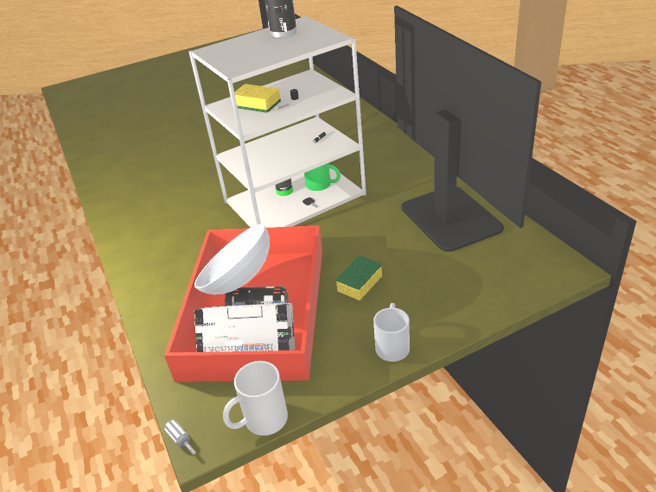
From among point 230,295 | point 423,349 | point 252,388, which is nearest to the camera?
point 252,388

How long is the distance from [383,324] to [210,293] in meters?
0.347

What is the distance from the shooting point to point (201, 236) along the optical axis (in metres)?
1.549

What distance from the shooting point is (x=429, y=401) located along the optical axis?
7.026ft

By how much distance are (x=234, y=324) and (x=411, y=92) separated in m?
0.701

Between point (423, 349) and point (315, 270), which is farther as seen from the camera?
point (315, 270)

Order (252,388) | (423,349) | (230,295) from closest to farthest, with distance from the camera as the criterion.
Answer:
(252,388) → (423,349) → (230,295)

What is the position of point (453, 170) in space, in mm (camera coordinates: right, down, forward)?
(279, -168, 1387)

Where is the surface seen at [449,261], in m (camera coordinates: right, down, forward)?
(0.271, 0.034, 1.388)

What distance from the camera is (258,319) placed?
3.821ft

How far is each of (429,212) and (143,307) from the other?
0.704 metres

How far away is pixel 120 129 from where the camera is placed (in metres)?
2.053

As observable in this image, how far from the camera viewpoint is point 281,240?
56.53 inches

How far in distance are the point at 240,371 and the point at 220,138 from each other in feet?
3.457

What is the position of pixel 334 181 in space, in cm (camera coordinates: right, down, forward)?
(1.8, -16.8, 162.4)

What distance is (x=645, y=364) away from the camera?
2.178 metres

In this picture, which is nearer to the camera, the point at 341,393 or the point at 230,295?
the point at 341,393

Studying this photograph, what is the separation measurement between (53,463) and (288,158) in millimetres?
1378

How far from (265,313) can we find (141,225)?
1.985 ft

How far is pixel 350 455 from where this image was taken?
2010mm

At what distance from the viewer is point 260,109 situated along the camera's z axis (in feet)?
4.674

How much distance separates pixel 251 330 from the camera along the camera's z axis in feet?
3.826
